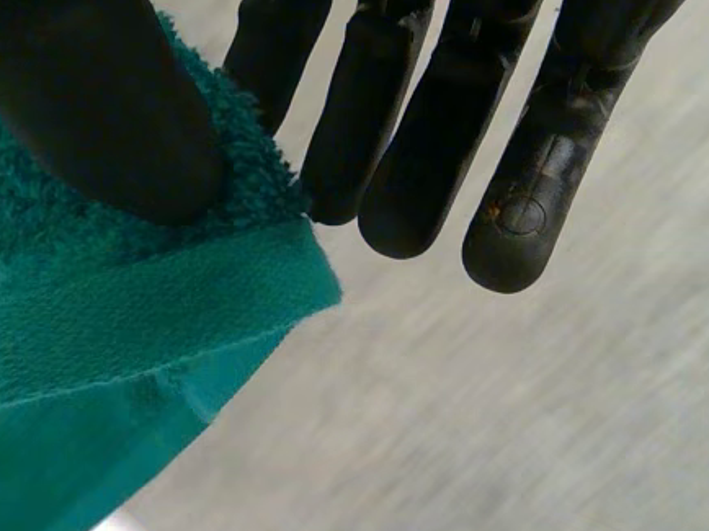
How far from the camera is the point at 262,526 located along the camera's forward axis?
0.642 m

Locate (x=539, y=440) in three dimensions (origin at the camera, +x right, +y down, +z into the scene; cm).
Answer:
(18.5, 17.5, 65.7)

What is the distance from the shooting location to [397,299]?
0.630m

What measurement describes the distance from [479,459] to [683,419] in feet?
0.681

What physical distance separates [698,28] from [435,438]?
459 millimetres

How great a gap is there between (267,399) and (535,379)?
26.6cm

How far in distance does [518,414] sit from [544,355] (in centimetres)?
6.4

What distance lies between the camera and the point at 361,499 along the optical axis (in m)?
0.648

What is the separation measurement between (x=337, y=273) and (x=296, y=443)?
17.5cm

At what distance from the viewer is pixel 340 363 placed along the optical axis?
0.632 m

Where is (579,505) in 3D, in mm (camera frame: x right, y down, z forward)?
(228, 245, 667)

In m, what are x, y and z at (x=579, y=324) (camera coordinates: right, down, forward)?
(0.219, 0.058, 0.647)

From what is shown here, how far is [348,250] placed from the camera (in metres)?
0.621

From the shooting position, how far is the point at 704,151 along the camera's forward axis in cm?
63.2

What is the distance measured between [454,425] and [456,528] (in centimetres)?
10.9

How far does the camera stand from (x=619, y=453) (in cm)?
66.4

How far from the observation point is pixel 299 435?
2.086 feet

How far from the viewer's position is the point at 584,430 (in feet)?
2.161
